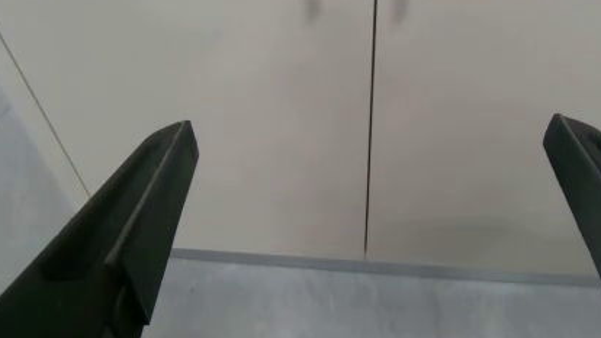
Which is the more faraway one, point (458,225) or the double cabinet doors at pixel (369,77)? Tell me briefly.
It's point (458,225).
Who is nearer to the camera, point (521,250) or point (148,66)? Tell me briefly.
Closer: point (148,66)
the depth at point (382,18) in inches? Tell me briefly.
About 16.2 inches.
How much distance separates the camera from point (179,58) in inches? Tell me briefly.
I'd estimate 18.6 inches.
